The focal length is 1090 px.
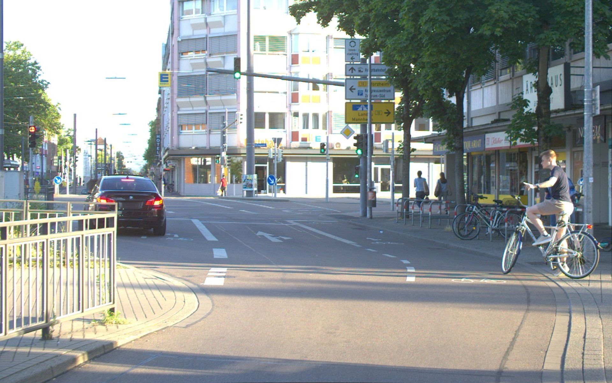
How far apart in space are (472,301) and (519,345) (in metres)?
3.29

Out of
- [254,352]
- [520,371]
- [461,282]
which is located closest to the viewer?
[520,371]

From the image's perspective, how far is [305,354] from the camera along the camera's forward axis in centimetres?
900

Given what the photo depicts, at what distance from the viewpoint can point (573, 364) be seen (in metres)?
8.82

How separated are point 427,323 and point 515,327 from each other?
2.85 feet

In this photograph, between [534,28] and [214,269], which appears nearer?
[214,269]

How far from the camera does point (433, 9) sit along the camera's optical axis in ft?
73.8

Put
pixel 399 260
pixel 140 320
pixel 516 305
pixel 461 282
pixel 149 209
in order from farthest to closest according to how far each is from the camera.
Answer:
pixel 149 209, pixel 399 260, pixel 461 282, pixel 516 305, pixel 140 320

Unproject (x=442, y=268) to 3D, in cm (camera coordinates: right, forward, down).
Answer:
(233, 1844, 135)

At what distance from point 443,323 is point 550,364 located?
7.74ft

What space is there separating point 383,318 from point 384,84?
3170cm

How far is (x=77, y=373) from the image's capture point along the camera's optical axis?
789 cm

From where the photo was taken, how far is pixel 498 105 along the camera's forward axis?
42.1 meters

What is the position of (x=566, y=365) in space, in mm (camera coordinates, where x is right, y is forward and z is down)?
(2107, 8778, 1416)

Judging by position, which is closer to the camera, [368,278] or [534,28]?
[368,278]

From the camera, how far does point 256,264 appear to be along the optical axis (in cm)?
1848

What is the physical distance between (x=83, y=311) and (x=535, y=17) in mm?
13920

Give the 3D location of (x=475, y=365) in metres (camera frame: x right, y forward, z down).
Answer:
(1.35, 8.63, 1.39)

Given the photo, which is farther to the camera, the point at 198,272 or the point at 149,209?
the point at 149,209

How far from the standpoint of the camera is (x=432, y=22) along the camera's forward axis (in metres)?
21.4

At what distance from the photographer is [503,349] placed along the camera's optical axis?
9577 millimetres

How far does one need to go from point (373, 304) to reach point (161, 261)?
684 centimetres

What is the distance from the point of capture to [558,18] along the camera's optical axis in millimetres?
22753
